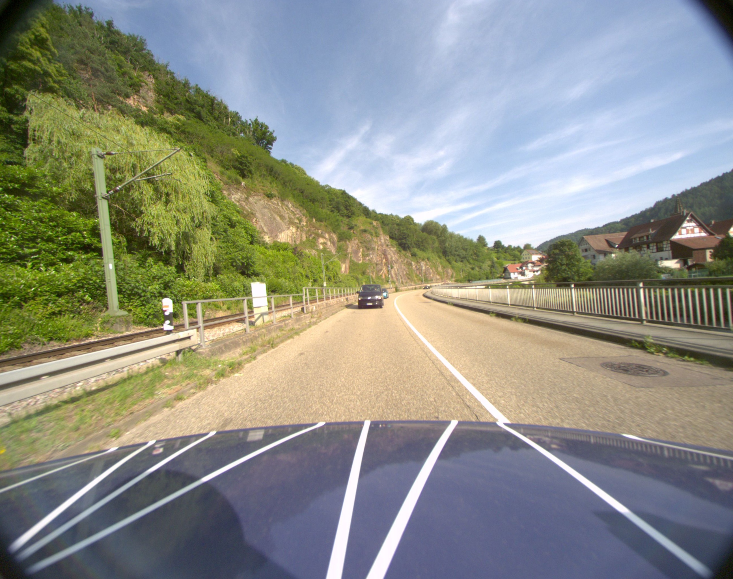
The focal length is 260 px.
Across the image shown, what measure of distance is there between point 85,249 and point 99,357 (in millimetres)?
10923

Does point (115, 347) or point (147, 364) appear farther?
point (115, 347)

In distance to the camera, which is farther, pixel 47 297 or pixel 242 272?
pixel 242 272

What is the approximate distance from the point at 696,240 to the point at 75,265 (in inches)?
3984

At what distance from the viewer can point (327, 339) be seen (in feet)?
29.3

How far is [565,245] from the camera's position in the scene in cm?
6887

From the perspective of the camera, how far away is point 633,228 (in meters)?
73.4

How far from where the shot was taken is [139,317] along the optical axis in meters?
11.4

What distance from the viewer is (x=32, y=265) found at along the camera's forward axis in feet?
33.3

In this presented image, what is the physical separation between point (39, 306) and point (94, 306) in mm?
1913

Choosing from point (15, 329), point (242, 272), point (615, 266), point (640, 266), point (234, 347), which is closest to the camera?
point (234, 347)

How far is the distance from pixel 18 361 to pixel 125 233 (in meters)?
15.2

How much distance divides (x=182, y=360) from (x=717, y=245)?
8591cm

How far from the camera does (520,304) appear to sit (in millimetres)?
12899

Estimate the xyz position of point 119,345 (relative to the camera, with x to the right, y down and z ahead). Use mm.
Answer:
(-7852, 1661, 8128)

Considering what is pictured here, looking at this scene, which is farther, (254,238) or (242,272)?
(254,238)

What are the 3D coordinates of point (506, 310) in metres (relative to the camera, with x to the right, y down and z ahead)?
(7.00, 0.93, 13.00)

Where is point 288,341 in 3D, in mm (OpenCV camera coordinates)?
(-2536, 1570, 8268)

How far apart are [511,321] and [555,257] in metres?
74.4

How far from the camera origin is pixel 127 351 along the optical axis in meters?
6.82

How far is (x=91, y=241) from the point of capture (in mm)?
12389

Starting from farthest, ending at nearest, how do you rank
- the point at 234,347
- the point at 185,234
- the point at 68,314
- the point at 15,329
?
the point at 185,234 > the point at 68,314 > the point at 15,329 > the point at 234,347

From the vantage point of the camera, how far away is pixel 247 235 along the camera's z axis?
38118mm
